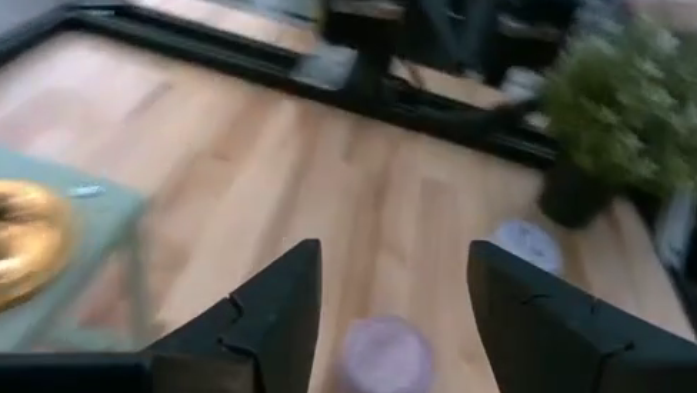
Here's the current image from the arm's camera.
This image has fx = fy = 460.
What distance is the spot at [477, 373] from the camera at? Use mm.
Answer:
346
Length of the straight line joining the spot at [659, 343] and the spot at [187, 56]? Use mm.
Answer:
583
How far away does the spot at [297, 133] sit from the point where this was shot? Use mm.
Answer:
517
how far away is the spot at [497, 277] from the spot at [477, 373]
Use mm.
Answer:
290
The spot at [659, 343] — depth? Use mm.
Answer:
61
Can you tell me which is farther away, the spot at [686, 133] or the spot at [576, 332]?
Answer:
spot at [686, 133]
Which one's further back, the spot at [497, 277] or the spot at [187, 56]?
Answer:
spot at [187, 56]
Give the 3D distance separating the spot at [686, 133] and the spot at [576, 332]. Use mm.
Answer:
412
